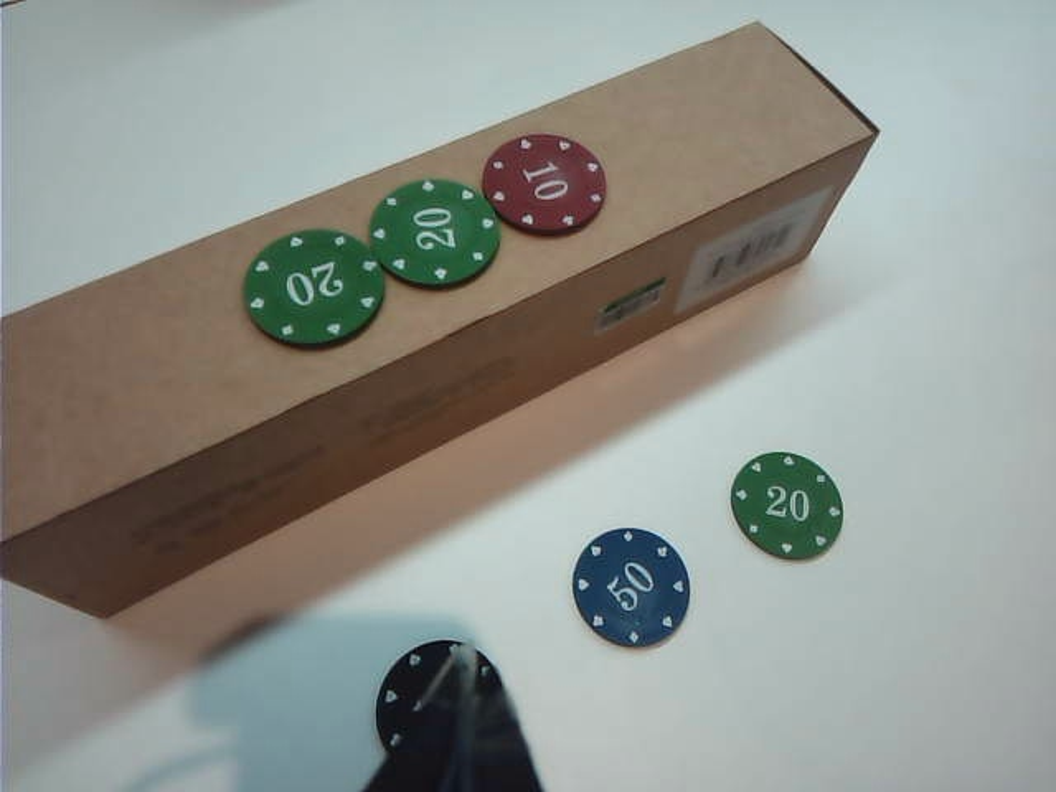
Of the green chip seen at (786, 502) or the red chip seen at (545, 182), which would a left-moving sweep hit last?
the red chip
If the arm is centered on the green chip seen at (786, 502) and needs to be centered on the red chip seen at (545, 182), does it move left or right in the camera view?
left
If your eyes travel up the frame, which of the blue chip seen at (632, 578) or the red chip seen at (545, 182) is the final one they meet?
the red chip
